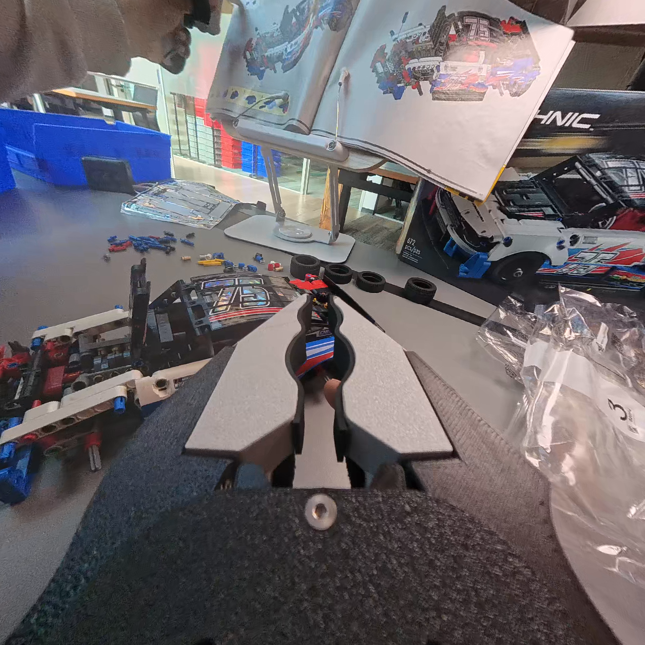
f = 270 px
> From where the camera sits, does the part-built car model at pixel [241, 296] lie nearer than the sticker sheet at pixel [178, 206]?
Yes.
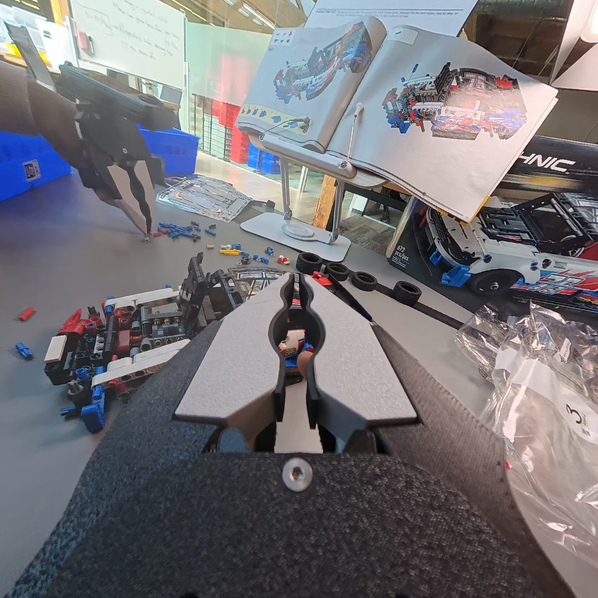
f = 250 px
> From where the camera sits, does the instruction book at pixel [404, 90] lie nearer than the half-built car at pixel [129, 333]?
No.
